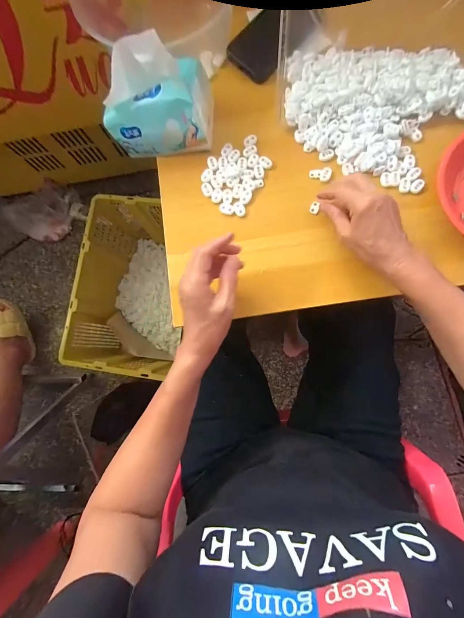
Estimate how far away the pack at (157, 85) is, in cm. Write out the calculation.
Endpoints: (152, 29), (152, 157)
Physical size ≈ 18.1 cm
Size in pixels = 157 − 29 = 128 px
Focal length ≈ 270 px
Depth = focal length × physical size ÷ size in pixels = 270 × 18.1 ÷ 128 = 38.2 cm
